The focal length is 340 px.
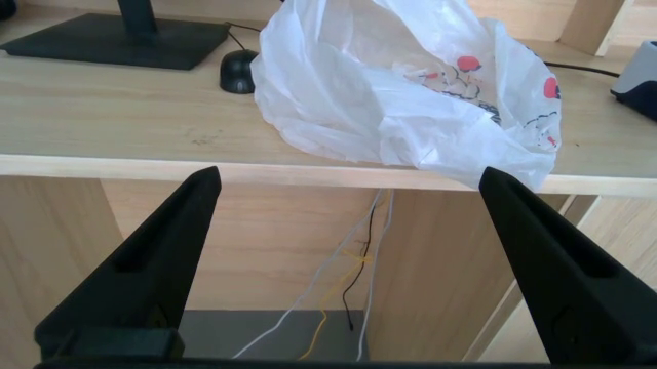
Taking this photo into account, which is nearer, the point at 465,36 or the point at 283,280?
the point at 465,36

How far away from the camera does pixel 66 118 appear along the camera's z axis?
0.998 ft

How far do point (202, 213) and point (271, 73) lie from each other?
0.206 m

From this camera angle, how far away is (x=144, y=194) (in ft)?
2.798

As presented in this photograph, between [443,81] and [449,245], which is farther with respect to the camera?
[449,245]

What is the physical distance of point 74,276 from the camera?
30.55 inches

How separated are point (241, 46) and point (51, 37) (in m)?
0.251

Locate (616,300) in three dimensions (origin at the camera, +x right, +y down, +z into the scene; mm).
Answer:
(65, 24, 72)

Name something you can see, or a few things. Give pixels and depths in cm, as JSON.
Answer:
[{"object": "bag", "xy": [412, 92], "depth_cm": 17.8}, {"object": "mouse", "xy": [238, 71], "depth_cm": 36.3}]

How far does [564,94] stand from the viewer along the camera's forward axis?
1.401ft

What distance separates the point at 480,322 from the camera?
1.461ft

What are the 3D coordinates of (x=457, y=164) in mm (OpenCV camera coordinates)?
(79, -16, 195)

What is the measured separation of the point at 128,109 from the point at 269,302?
95.7 cm

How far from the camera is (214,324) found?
110.6cm

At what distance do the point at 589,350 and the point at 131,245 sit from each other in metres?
0.113

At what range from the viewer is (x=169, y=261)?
0.290 feet

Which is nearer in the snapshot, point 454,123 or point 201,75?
point 454,123

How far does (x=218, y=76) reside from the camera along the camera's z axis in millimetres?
404
